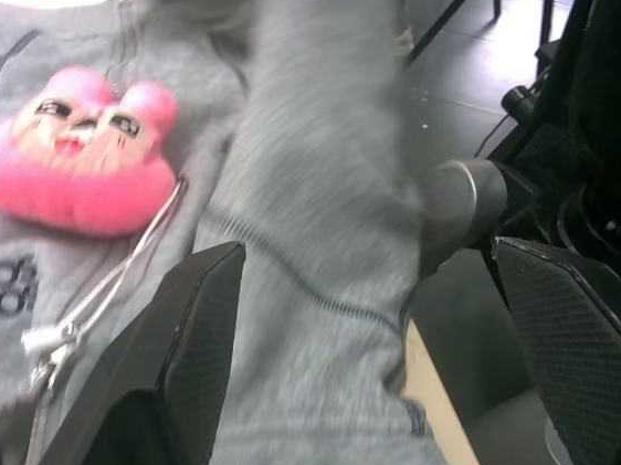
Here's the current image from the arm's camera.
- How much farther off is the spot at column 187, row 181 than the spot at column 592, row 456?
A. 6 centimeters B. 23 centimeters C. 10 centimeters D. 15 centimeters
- D
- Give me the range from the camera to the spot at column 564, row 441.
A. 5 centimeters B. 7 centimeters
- B
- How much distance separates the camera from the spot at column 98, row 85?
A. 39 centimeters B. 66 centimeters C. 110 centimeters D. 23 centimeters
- D
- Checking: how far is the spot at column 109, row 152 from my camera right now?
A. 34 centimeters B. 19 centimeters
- B
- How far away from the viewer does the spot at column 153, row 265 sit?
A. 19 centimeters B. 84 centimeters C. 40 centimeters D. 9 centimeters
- A
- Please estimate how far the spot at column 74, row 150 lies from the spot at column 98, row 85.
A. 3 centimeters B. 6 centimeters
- B
